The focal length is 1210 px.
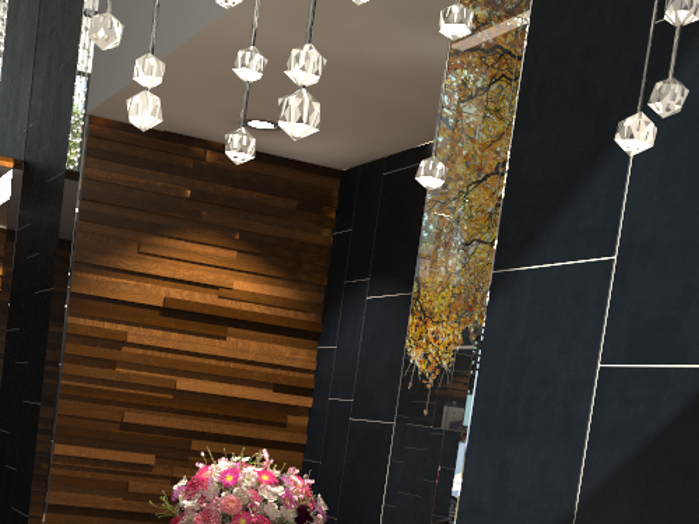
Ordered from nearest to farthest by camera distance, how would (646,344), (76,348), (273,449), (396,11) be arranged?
1. (646,344)
2. (396,11)
3. (76,348)
4. (273,449)

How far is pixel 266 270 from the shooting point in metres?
6.02

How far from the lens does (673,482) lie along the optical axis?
1.87 meters

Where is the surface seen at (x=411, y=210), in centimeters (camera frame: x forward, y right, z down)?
(552, 27, -21)

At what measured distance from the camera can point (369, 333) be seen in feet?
18.6

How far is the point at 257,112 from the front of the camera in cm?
533

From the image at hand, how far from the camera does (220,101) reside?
17.1ft

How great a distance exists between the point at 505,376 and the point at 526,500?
26 centimetres

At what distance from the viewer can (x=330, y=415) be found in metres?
5.86

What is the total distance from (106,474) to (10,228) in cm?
203

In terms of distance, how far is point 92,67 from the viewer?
5.70 meters

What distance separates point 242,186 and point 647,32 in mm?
3947

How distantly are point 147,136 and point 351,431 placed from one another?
166cm

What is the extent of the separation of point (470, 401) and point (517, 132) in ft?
1.70

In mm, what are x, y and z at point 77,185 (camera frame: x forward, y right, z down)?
(5679, -1246, -346)

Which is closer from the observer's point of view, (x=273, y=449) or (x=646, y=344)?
(x=646, y=344)

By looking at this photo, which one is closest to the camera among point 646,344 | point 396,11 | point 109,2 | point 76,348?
point 109,2

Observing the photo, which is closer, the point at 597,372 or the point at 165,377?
the point at 597,372

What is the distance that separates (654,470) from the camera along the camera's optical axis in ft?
6.29

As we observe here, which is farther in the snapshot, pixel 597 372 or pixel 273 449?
pixel 273 449

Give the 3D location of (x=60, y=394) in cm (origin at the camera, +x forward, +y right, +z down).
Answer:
(552, -133, 59)

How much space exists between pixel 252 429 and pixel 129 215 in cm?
117

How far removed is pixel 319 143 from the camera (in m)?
5.74
